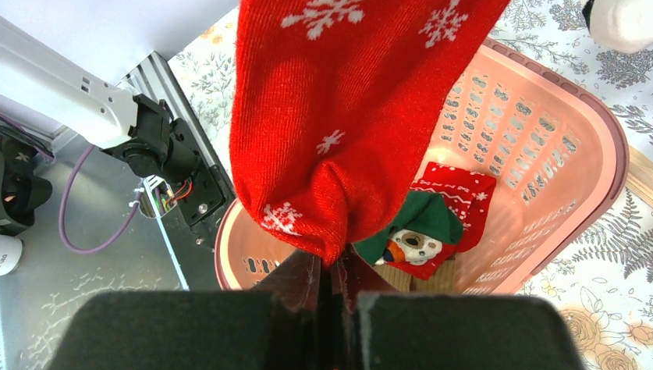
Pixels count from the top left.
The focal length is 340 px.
How far from the basket located at (576, 147) is the hanging red sock located at (346, 115)? In mm, please.
Answer:
Approximately 232 mm.
How far away does pixel (457, 282) sit from the point where this was shot? In mm, please.
Answer:
Approximately 366 mm.
Let me know the depth of pixel (44, 321). In mm, please.
Answer:
Approximately 546 mm.
At what distance from the camera does the basket located at (576, 147) appear? In mm, please.
Answer:
Approximately 248 mm.
i need the depth for the hanging red sock located at (346, 115)
In mm, please.
Answer:
Approximately 102 mm.
